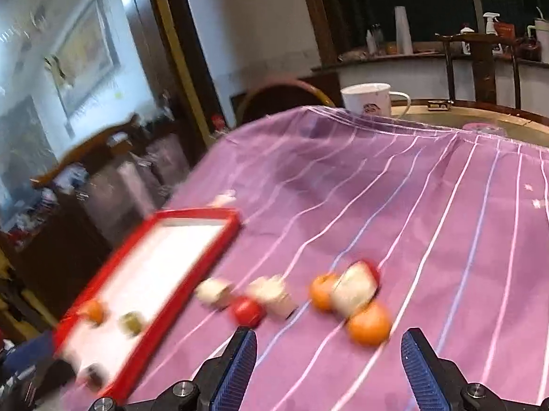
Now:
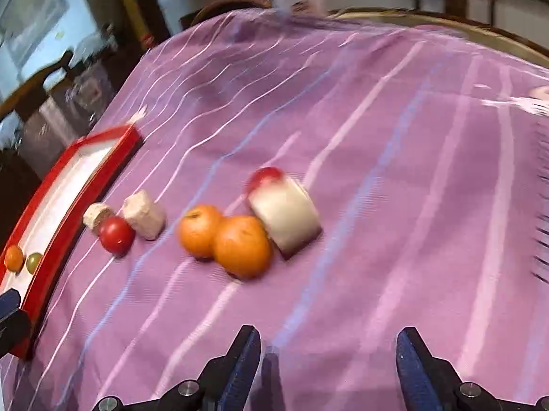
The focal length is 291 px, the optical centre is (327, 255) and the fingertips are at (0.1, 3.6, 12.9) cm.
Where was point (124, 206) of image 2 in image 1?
[254, 288]
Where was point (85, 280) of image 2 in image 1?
[205, 347]
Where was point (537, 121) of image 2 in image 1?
out of view
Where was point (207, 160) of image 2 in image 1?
[322, 253]
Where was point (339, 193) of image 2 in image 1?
[444, 287]
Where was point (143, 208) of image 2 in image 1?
[281, 293]
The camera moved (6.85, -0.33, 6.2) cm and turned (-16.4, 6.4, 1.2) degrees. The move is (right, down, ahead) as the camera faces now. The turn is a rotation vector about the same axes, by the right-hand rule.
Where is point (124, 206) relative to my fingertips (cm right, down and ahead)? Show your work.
Match in image 1: (254, 288)
Lens distortion: too large to triangulate
Depth by eye ~ 18.8 cm
Right of the camera ~ -16.1 cm
Down from the camera ~ -3.9 cm
Offset = (right, down, depth) - fingertips = (-16.1, -3.9, 18.8) - (0.1, 3.6, 12.9) = (-16.2, -7.5, 5.9) cm
If I closed now, would that point be between the fingertips? no
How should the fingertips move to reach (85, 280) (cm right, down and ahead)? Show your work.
Match in image 1: (205, 347)
Lens distortion: too large to triangulate
Depth by eye ~ 18.8 cm
Right of the camera ~ -21.2 cm
Down from the camera ~ 2.2 cm
Offset = (right, down, depth) - fingertips = (-21.2, 2.2, 18.8) - (0.1, 3.6, 12.9) = (-21.3, -1.4, 5.9) cm
If I closed now, would that point be between the fingertips? no
